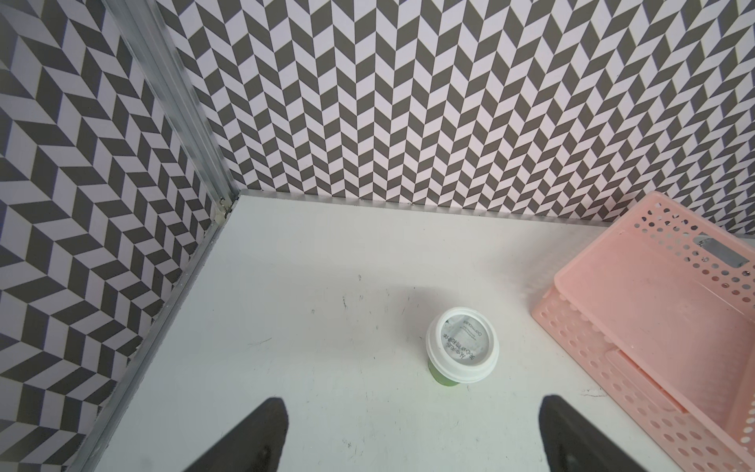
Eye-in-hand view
The physical width of the small round green-sided yogurt tub comes out to 7.1 cm.
Of the small round green-sided yogurt tub and the pink perforated basket, the camera is closer to the small round green-sided yogurt tub.
